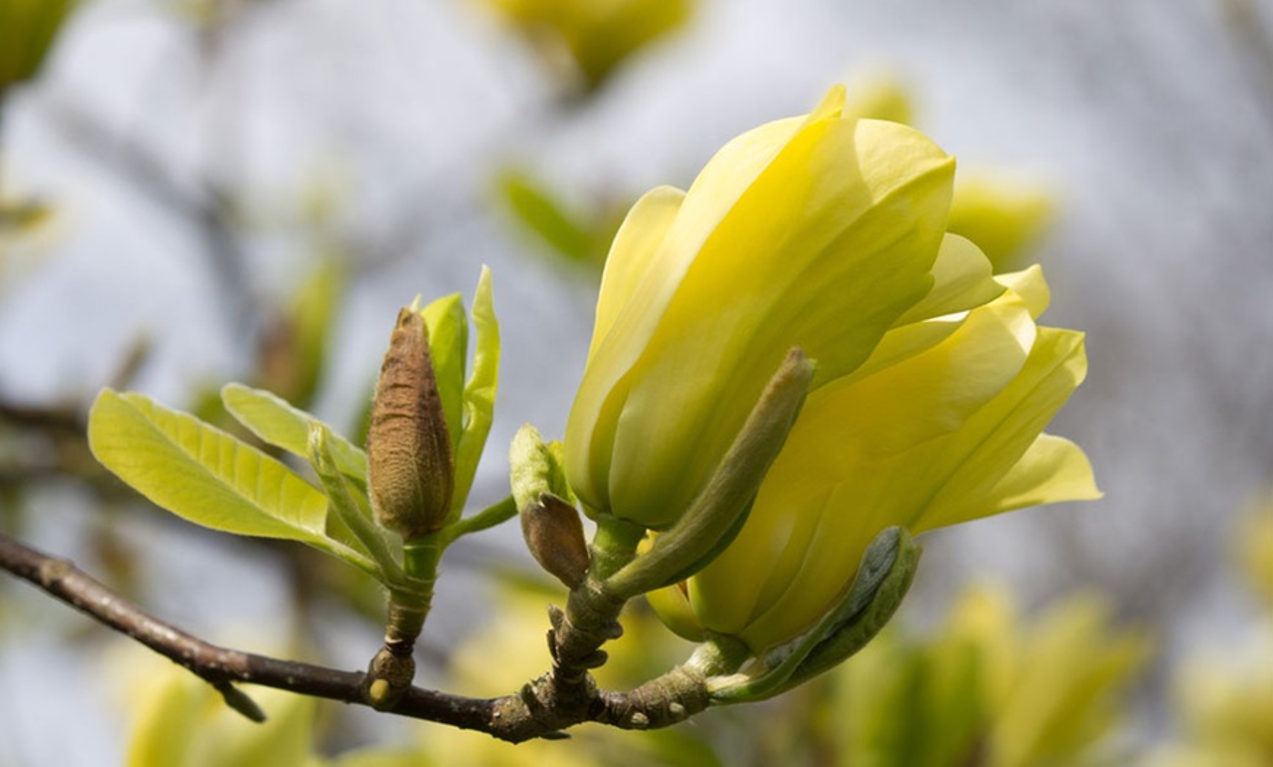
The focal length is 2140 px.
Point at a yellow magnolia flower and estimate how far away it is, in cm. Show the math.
Location: (899, 461)
Endpoints: (675, 628), (1079, 334)
Apparent size = √((1079 - 675)² + (628 - 334)²) = 500 px
Physical size ≈ 7.2 cm
Depth = focal length × physical size / apparent size = 2140 × 7.2 / 500 = 30.8 cm
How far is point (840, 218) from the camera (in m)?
0.289
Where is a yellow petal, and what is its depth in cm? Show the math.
Location: (780, 296)
Endpoints: (610, 495), (918, 135)
Apparent size = √((918 - 610)² + (495 - 135)²) = 474 px
Physical size ≈ 6.4 cm
Depth = focal length × physical size / apparent size = 2140 × 6.4 / 474 = 28.9 cm
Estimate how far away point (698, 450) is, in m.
0.295
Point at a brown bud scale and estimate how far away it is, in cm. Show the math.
Location: (408, 438)
Endpoints: (406, 309), (411, 537)
Apparent size = √((411 - 406)² + (537 - 309)²) = 228 px
Physical size ≈ 3.2 cm
Depth = focal length × physical size / apparent size = 2140 × 3.2 / 228 = 30.0 cm
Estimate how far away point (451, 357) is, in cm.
32.2
